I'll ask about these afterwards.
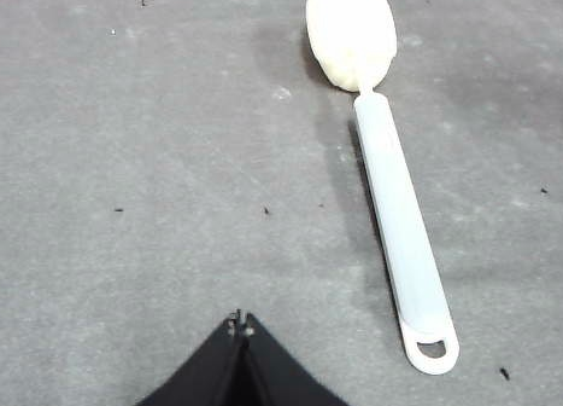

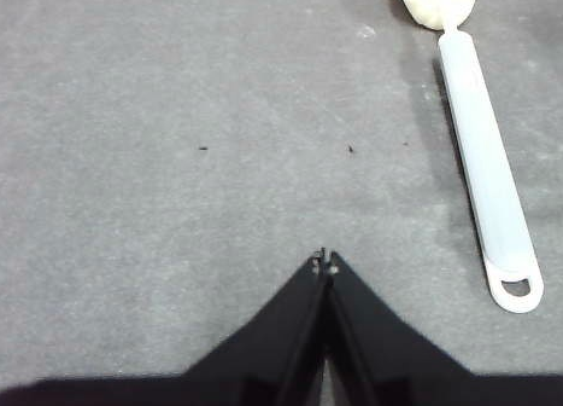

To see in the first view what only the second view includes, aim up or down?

down

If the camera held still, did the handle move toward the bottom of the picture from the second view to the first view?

yes

